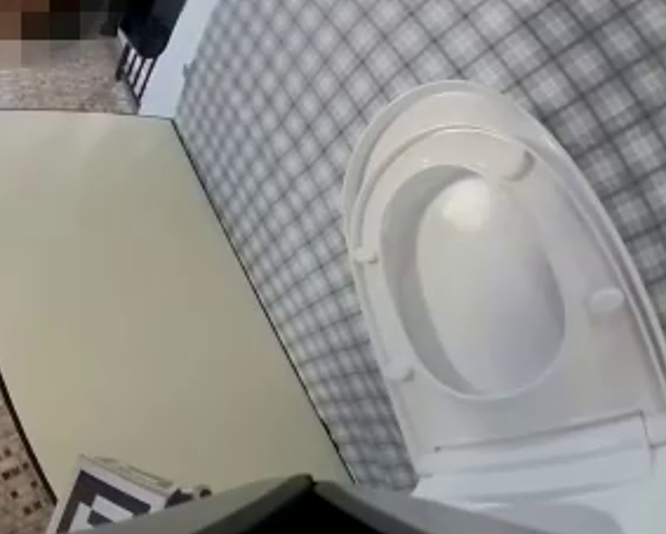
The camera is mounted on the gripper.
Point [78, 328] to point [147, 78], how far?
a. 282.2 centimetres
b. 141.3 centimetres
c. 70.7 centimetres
a. 282.2 centimetres
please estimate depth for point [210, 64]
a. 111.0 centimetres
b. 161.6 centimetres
a. 111.0 centimetres
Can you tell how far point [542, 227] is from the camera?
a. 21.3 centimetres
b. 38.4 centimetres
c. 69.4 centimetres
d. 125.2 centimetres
b. 38.4 centimetres
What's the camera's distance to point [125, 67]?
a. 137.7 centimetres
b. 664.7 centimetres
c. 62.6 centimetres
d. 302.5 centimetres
d. 302.5 centimetres
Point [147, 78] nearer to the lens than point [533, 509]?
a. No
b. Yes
a. No
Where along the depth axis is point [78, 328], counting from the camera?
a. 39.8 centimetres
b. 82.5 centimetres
b. 82.5 centimetres
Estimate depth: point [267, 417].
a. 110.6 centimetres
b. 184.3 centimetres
a. 110.6 centimetres
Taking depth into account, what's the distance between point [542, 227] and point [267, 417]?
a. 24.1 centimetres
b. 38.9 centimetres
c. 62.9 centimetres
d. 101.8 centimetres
d. 101.8 centimetres
